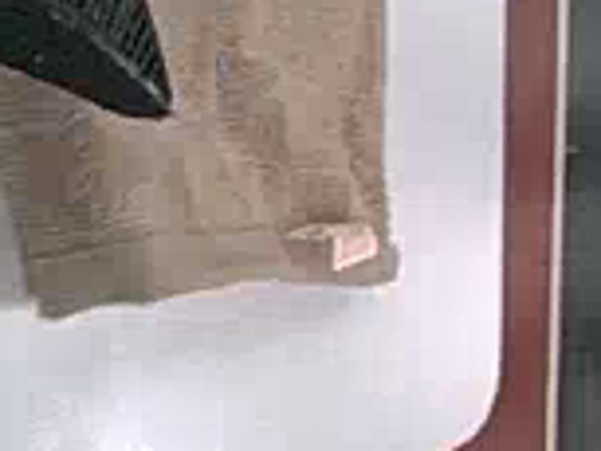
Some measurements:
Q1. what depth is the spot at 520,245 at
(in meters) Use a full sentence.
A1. Relative to the camera, the spot at 520,245 sits at a depth of 2.723 meters.

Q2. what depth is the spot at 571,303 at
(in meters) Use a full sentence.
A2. Relative to the camera, the spot at 571,303 sits at a depth of 3.167 meters.

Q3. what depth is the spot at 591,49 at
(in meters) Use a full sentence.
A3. Relative to the camera, the spot at 591,49 sits at a depth of 3.287 meters.

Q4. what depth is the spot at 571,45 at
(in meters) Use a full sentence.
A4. Relative to the camera, the spot at 571,45 sits at a depth of 3.072 meters.

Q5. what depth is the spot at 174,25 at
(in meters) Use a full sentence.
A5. Relative to the camera, the spot at 174,25 sits at a depth of 0.265 meters.

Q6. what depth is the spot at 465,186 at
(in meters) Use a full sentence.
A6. Relative to the camera, the spot at 465,186 sits at a depth of 0.421 meters.

